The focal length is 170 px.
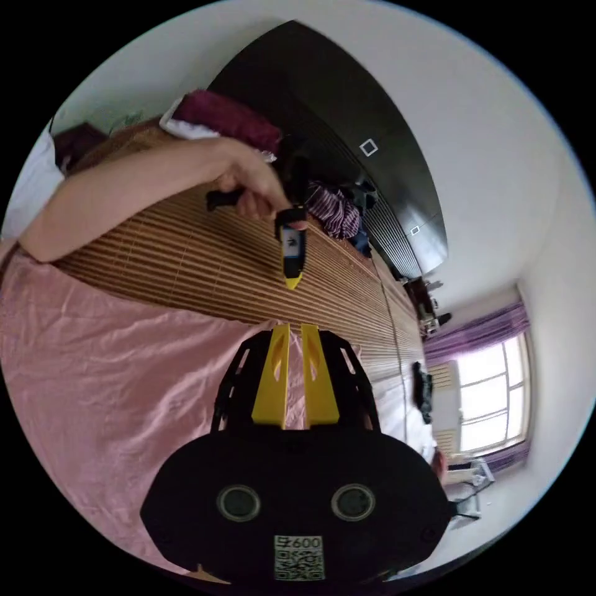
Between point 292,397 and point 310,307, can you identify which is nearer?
point 292,397

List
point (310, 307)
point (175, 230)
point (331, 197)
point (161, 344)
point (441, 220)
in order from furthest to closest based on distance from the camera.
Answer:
1. point (441, 220)
2. point (331, 197)
3. point (310, 307)
4. point (175, 230)
5. point (161, 344)

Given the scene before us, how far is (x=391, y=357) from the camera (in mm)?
679

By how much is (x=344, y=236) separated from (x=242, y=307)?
21.80 inches

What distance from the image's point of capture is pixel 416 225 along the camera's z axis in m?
1.160

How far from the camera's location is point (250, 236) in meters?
0.343

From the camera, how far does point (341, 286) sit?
55.0 centimetres

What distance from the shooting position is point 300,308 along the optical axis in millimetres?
377

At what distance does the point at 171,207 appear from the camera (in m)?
0.229

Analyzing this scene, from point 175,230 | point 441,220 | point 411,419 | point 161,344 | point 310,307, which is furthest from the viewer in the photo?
point 441,220

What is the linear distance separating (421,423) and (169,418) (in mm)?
1417

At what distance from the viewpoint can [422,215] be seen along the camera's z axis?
1.079 meters

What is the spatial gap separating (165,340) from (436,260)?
2275 millimetres

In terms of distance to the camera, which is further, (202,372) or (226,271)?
(226,271)

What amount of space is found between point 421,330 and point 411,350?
1326 millimetres

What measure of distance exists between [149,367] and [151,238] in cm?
18.5

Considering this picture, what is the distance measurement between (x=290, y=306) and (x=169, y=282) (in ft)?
0.751

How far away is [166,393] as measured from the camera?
0.156 meters

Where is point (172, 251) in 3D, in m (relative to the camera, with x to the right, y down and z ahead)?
(-0.188, -0.081, 0.218)

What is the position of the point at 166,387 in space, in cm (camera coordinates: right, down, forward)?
(-15.5, 9.6, 16.0)

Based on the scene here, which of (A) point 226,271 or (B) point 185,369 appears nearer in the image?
(B) point 185,369

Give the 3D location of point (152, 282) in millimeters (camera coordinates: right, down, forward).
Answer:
(-193, -32, 186)

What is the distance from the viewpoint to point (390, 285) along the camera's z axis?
1097 mm
